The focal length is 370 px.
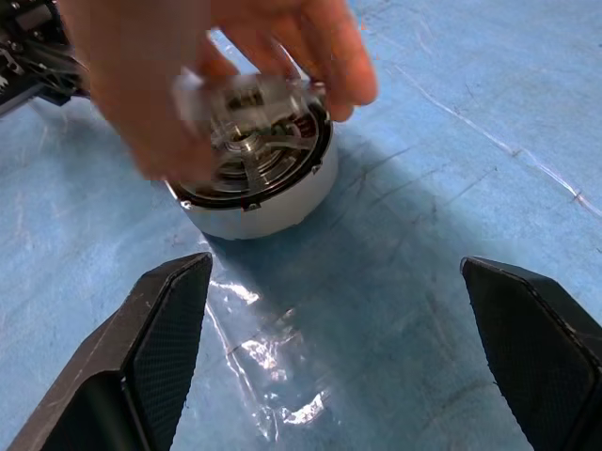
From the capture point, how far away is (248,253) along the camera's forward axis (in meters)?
0.186

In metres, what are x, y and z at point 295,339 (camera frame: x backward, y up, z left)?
(-0.155, -0.046, 0.000)

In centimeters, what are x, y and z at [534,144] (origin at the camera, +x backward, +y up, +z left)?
(-18.7, 4.3, -12.0)

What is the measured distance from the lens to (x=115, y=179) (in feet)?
0.784

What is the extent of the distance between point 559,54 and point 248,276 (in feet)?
0.733

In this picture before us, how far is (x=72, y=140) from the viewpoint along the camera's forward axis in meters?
0.277

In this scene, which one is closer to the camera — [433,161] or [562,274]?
[562,274]

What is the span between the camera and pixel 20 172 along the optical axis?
267 millimetres

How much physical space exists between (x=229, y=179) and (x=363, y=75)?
74mm

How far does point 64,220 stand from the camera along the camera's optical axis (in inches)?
8.93

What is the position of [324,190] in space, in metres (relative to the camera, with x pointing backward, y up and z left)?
(-0.177, 0.018, -0.013)

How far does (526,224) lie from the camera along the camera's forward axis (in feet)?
0.535

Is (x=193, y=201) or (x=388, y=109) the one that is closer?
(x=193, y=201)

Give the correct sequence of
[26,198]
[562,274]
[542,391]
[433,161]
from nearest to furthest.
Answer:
[542,391] → [562,274] → [433,161] → [26,198]

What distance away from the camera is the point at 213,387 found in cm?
15.0

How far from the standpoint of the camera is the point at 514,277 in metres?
0.080

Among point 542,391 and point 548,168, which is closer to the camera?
point 542,391

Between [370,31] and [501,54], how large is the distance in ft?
0.322

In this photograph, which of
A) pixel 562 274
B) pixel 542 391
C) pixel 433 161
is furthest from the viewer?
pixel 433 161

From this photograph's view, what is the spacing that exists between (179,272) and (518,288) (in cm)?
7.2

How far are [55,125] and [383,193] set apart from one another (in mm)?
267

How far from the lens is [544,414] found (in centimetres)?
6.9

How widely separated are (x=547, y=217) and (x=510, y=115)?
69 mm
